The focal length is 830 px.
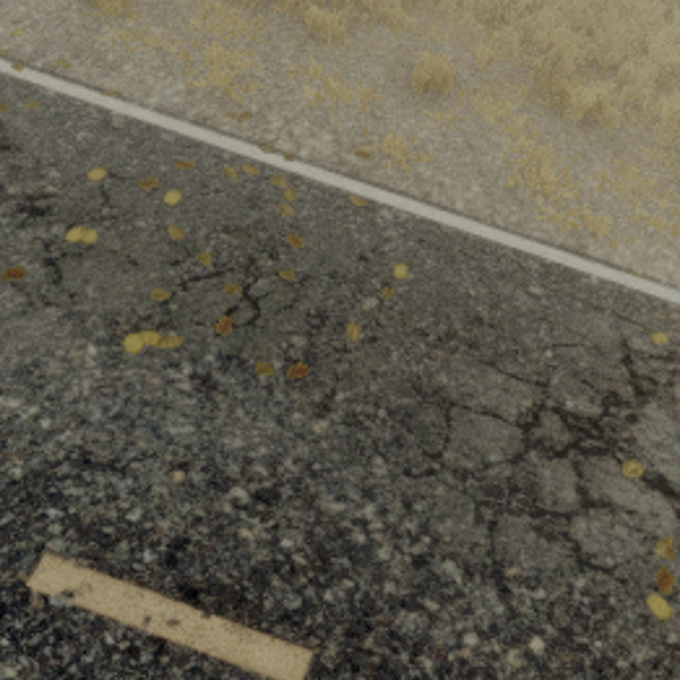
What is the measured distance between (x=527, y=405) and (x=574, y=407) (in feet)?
1.15

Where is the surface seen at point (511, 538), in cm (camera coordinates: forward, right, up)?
(536, 108, -115)

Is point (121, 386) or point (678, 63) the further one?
point (678, 63)

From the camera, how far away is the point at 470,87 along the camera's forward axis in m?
8.57

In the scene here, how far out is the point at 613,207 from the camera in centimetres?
766

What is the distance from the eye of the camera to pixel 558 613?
16.8ft

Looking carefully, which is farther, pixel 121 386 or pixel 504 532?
pixel 121 386

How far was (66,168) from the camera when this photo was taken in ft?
22.7

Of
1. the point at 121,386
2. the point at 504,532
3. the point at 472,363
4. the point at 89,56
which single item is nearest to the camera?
the point at 504,532

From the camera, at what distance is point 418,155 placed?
7.67 m

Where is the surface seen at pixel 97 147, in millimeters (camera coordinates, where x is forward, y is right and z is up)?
(7115, -1956, 1636)

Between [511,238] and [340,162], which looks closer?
[511,238]

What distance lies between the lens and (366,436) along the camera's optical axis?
18.7 ft

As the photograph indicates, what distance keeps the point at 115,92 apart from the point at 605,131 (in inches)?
192

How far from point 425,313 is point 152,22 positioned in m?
4.60

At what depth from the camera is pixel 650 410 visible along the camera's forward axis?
19.8 feet

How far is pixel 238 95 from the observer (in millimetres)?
7869

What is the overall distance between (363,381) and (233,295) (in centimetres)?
116

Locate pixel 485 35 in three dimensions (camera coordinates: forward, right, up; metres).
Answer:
(9.20, 1.69, 3.57)

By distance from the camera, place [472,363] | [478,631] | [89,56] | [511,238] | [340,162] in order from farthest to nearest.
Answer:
[89,56]
[340,162]
[511,238]
[472,363]
[478,631]

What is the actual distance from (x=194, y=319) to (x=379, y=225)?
1.72m

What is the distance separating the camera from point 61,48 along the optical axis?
813 centimetres

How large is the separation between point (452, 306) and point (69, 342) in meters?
2.64
